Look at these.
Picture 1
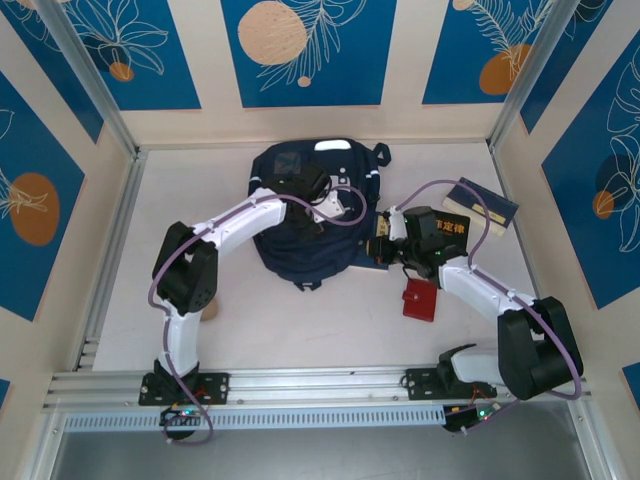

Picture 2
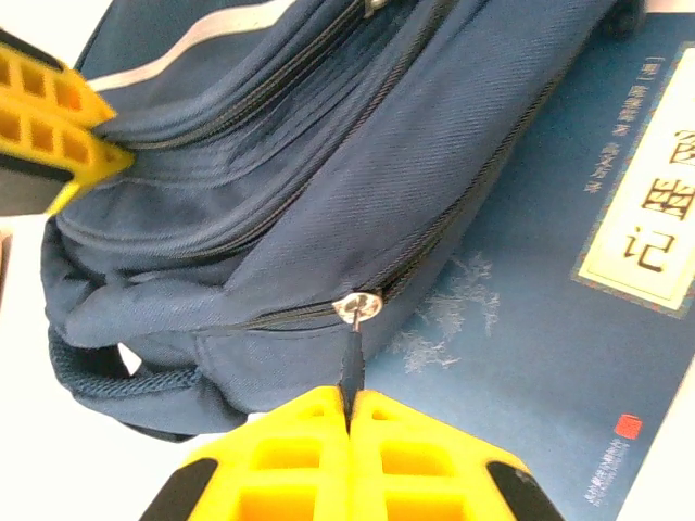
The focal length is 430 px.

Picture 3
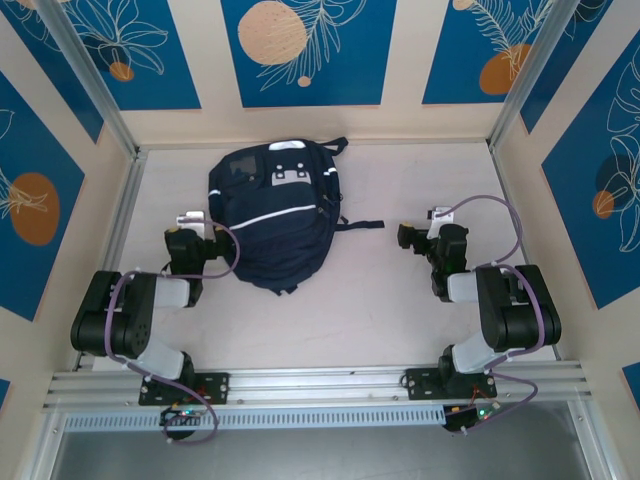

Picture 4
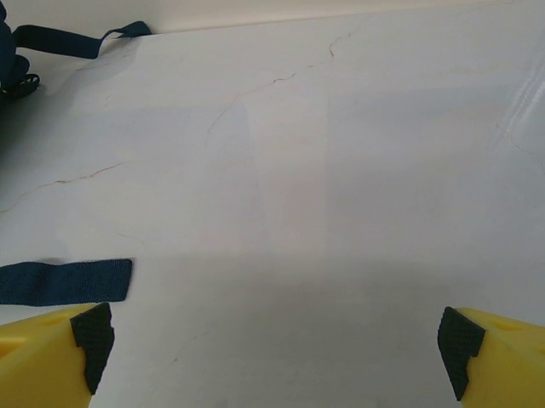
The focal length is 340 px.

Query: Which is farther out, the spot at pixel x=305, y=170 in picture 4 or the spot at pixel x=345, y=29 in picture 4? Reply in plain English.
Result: It would be the spot at pixel x=345, y=29 in picture 4.
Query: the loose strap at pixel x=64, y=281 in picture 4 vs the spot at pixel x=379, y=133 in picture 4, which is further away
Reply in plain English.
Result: The spot at pixel x=379, y=133 in picture 4, it's more distant.
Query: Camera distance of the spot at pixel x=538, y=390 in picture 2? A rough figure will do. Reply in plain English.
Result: Approximately 6 inches.
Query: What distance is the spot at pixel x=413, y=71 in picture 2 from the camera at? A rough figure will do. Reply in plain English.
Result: 4 inches from the camera.
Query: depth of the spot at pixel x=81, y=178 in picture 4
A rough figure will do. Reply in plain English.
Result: 9 inches.
